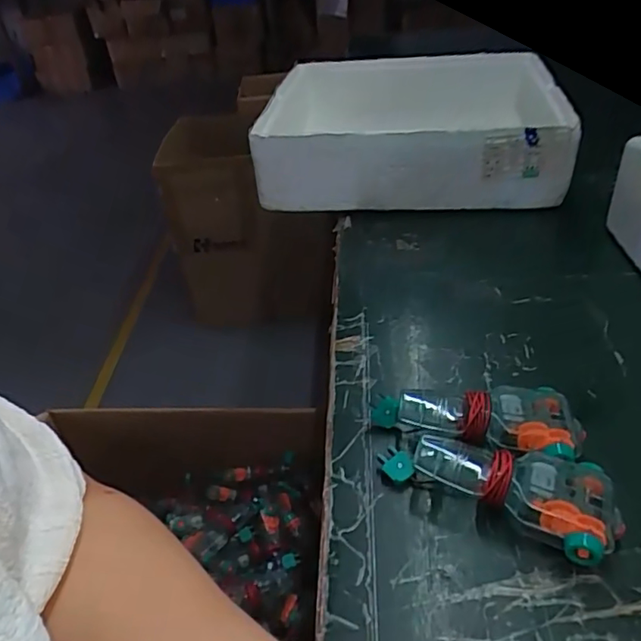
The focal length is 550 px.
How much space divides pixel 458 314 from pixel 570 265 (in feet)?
0.482

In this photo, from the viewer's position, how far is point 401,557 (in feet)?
1.131

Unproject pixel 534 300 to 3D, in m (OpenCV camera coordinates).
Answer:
(0.207, -0.019, 0.534)

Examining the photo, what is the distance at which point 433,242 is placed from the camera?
24.48 inches

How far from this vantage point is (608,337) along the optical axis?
485 millimetres

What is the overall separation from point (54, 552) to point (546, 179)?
1.997 feet

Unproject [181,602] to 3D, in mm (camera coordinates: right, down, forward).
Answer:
(-63, 127, 249)

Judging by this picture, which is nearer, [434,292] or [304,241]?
[434,292]

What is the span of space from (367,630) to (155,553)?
0.130m

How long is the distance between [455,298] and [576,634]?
0.306 metres

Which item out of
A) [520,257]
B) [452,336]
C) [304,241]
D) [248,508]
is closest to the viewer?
[452,336]

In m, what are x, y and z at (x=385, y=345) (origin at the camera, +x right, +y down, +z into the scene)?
(0.059, 0.022, 0.499)

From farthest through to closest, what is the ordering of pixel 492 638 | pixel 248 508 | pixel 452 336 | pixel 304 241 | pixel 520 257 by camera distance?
pixel 304 241
pixel 248 508
pixel 520 257
pixel 452 336
pixel 492 638

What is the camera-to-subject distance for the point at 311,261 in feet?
5.240

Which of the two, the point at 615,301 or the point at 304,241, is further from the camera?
the point at 304,241

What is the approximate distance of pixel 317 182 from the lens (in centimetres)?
68.2

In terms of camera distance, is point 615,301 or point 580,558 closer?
point 580,558

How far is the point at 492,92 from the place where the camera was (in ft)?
3.010

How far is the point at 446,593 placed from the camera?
32.6 centimetres

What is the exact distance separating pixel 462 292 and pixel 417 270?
0.056 metres

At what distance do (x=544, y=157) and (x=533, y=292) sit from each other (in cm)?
18.4

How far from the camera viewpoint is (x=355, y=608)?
12.71 inches

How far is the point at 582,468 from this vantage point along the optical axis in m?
0.354
